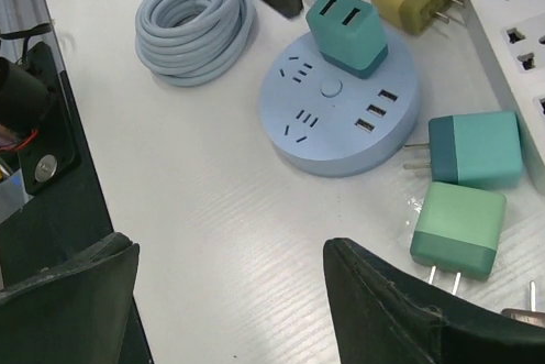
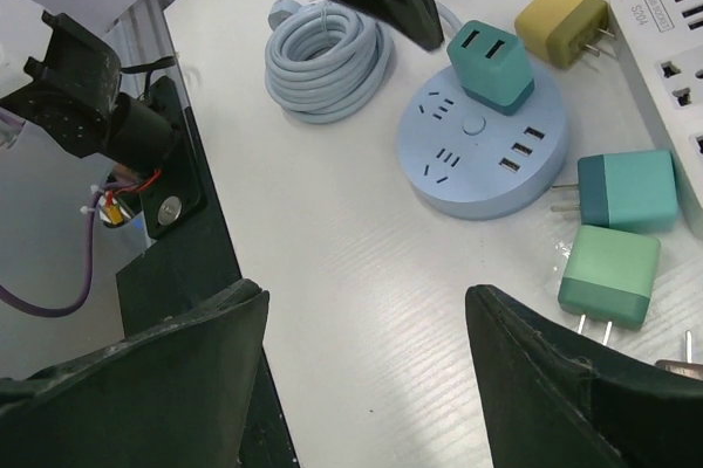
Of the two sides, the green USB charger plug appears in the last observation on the right.
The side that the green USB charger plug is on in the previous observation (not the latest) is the right.
